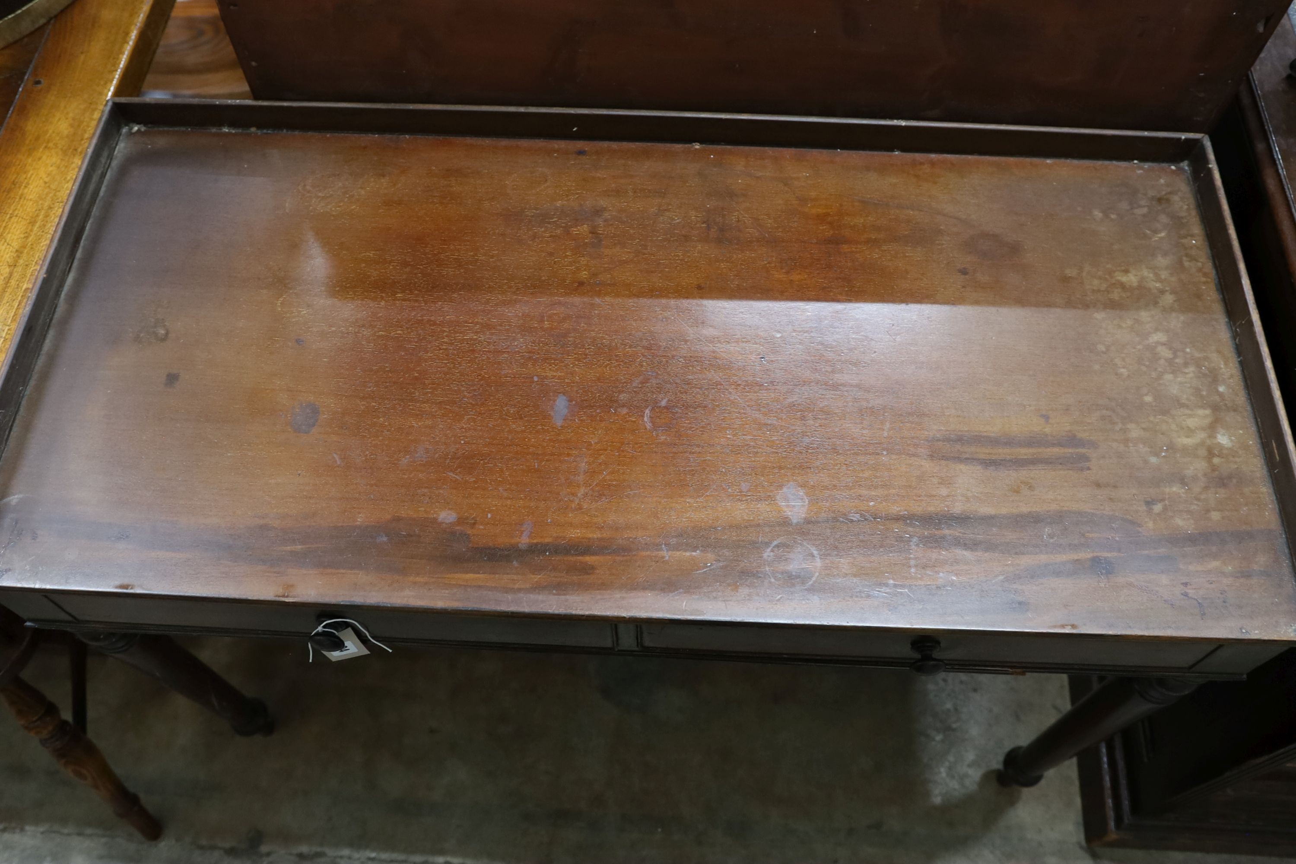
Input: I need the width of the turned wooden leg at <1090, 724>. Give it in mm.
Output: 47
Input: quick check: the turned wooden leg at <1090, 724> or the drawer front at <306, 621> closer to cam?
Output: drawer front
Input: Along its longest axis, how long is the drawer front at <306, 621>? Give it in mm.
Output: 537
